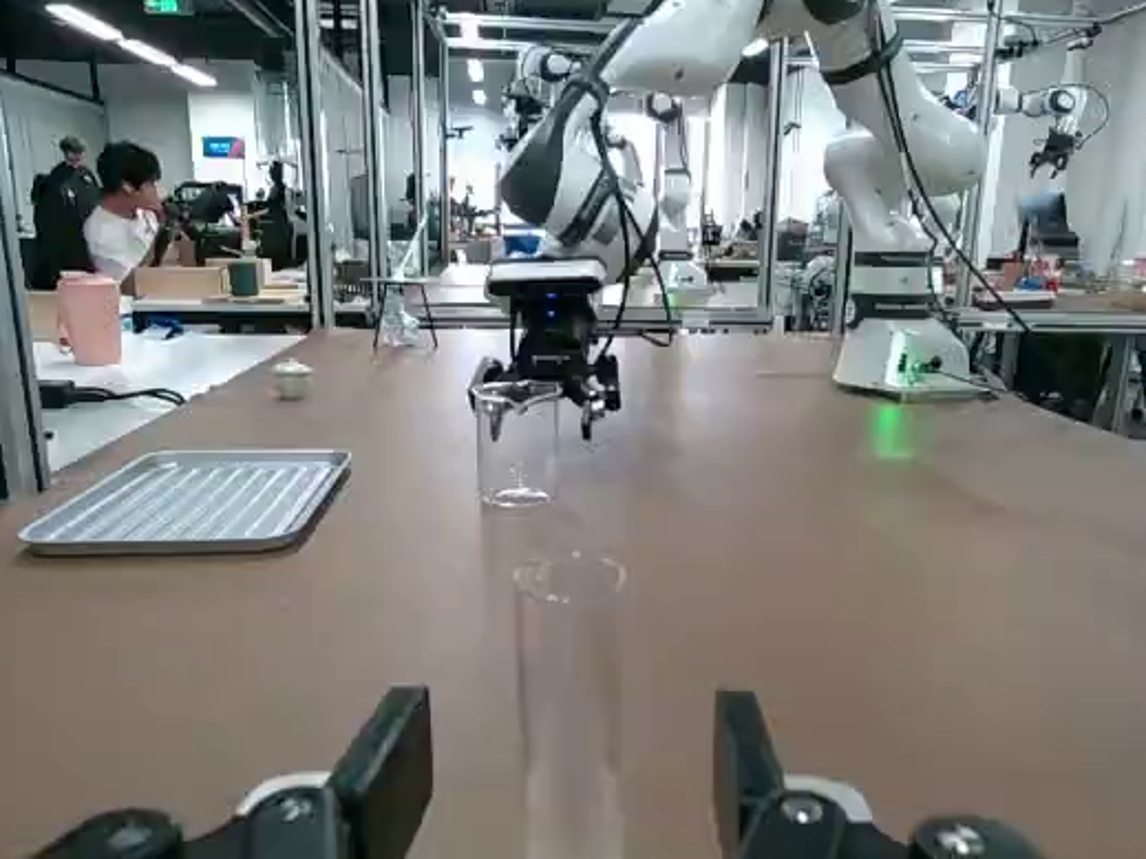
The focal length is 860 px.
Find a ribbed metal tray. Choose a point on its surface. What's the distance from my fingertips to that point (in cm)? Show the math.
Where the fingertips would meet: at (574, 725), depth ≈ 15.6 cm
Ribbed metal tray: at (177, 500), depth ≈ 72.2 cm
Forward = object depth − fingertip depth = 72.2 − 15.6 = 56.6 cm
Right of the fingertips ≈ -36.6 cm
Down from the fingertips ≈ -0.6 cm
Total distance = √(forward² + right² + down²) = √(56.6² + (-36.6)² + (-0.6)²) = 67.4 cm
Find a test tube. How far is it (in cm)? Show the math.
Location: (568, 595)
Opposite edges: (524, 758), (617, 758)
Size in the image = 617 − 524 = 93 px
Real size ≈ 1.7 cm
Depth = focal length × real size ÷ size in the image = 860 × 1.7 ÷ 93 = 15.7 cm
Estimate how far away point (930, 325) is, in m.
1.274
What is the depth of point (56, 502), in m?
0.710
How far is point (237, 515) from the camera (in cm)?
68.7
